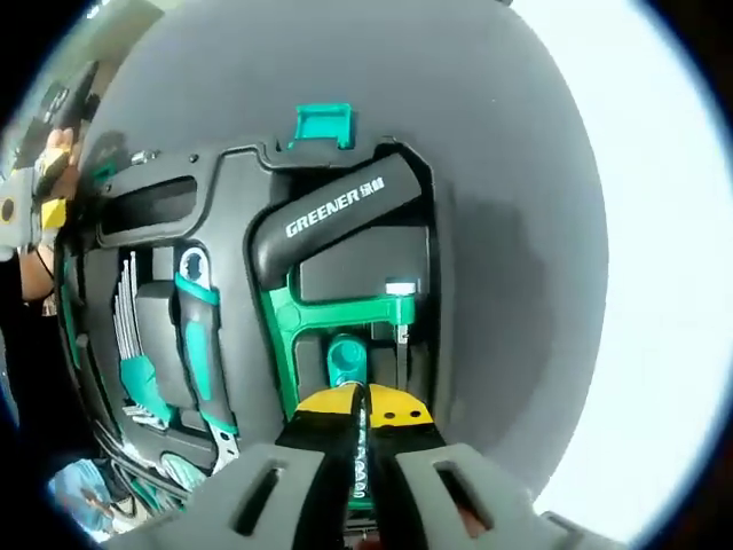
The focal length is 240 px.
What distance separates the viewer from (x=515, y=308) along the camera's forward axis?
0.486ft

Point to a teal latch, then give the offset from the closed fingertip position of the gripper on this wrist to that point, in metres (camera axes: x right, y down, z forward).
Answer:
[323, 122], offset (-0.037, -0.156, 0.008)

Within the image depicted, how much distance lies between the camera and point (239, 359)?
0.353ft

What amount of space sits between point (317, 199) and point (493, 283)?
4.83 inches

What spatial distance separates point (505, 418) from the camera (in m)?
0.144

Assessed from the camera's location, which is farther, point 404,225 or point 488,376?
point 488,376

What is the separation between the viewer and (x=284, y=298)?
0.372ft

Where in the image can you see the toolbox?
[229,172]

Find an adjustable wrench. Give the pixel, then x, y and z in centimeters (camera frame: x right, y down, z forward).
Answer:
(197, 327), at (-8.7, 2.7, 10.4)

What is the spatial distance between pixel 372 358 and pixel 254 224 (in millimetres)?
88

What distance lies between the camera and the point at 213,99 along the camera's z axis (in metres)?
0.132

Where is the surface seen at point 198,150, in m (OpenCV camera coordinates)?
(-0.092, -0.070, 0.100)

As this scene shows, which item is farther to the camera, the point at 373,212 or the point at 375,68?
the point at 375,68

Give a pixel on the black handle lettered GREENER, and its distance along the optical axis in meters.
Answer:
(332, 212), 0.111 meters

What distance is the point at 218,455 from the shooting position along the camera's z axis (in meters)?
0.105

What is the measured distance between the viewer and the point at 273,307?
11.3cm

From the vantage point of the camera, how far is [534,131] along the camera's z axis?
15.6 cm

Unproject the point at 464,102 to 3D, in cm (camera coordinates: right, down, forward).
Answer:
(8.3, -14.1, 14.9)

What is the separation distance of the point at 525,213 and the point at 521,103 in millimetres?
128

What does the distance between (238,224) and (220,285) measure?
0.032 m
